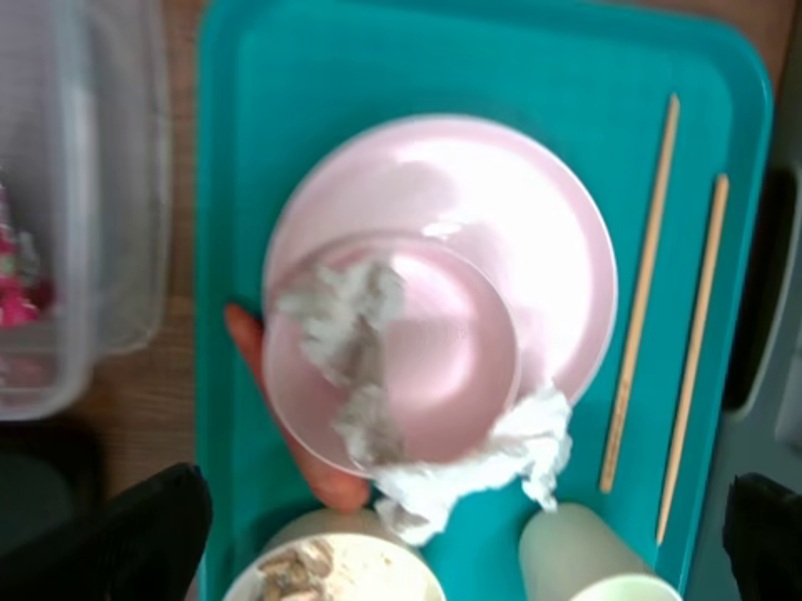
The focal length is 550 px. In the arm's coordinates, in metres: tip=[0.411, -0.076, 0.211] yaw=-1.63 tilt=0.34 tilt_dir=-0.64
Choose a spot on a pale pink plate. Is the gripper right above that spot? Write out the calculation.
Pale pink plate: pixel (443, 177)
Where the gripper would land: (402, 316)
Offset right in the picture ≈ 0.025 m
Offset up in the picture ≈ 0.065 m
Picture right, in the arm's axes = (cos(yaw), sin(yaw)) = (cos(-1.63), sin(-1.63)) = (-0.059, -0.998)
Picture up, in the arm's axes = (-sin(yaw), cos(yaw)) = (0.998, -0.059)
Move = offset right × picture right + offset up × picture up = 0.025 × (-0.059, -0.998) + 0.065 × (0.998, -0.059) = (0.063, -0.029) m
New position = tip + move = (0.411, -0.076) + (0.063, -0.029) = (0.474, -0.105) m
Length of the move = √(0.063² + (-0.029)²) = 0.069 m
Lined up (within 0.02 m)? 0.069 ≥ 0.02, so no
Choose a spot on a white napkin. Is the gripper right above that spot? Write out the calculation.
White napkin: pixel (343, 309)
Where the gripper would land: (402, 316)
Offset right in the picture ≈ -0.026 m
Offset up in the picture ≈ 0.003 m
Picture right, in the arm's axes = (cos(yaw), sin(yaw)) = (cos(-1.63), sin(-1.63)) = (-0.059, -0.998)
Picture up, in the arm's axes = (-sin(yaw), cos(yaw)) = (0.998, -0.059)
Move = offset right × picture right + offset up × picture up = -0.026 × (-0.059, -0.998) + 0.003 × (0.998, -0.059) = (0.005, 0.026) m
New position = tip + move = (0.411, -0.076) + (0.005, 0.026) = (0.416, -0.050) m
Length of the move = √(0.005² + 0.026²) = 0.026 m
Lined up (within 0.02 m)? 0.026 ≥ 0.02, so no
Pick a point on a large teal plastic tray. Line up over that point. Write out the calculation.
Large teal plastic tray: pixel (321, 67)
Where the gripper would land: (402, 316)
Offset right in the picture ≈ -0.036 m
Offset up in the picture ≈ 0.118 m
Picture right, in the arm's axes = (cos(yaw), sin(yaw)) = (cos(-1.63), sin(-1.63)) = (-0.059, -0.998)
Picture up, in the arm's axes = (-sin(yaw), cos(yaw)) = (0.998, -0.059)
Move = offset right × picture right + offset up × picture up = -0.036 × (-0.059, -0.998) + 0.118 × (0.998, -0.059) = (0.120, 0.029) m
New position = tip + move = (0.411, -0.076) + (0.120, 0.029) = (0.531, -0.047) m
Length of the move = √(0.120² + 0.029²) = 0.123 m
Lined up before moving (within 0.02 m)? 0.123 ≥ 0.02, so no
